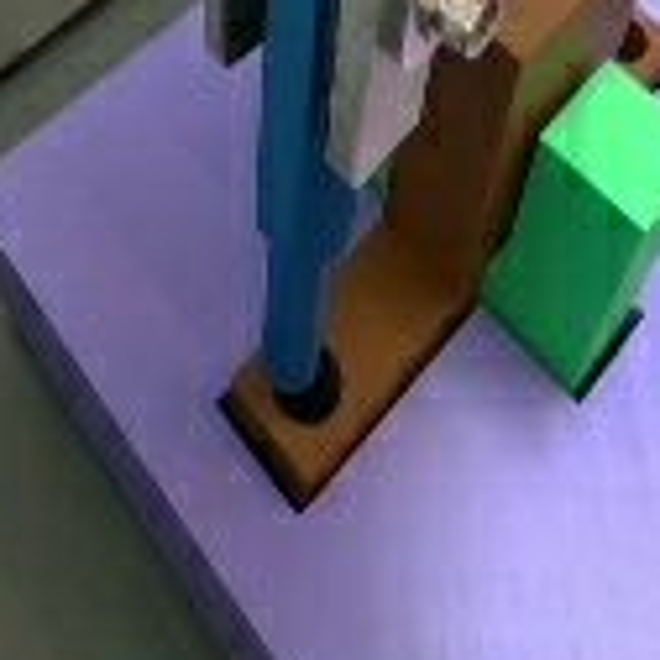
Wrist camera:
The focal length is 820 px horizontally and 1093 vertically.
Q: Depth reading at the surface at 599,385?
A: 0.239 meters
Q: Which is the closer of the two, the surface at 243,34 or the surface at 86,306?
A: the surface at 243,34
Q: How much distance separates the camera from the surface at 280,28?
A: 0.134 meters
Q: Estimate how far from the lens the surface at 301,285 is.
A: 0.175 meters
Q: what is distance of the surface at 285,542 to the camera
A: 0.213 meters
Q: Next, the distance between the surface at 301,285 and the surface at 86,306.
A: 0.090 meters
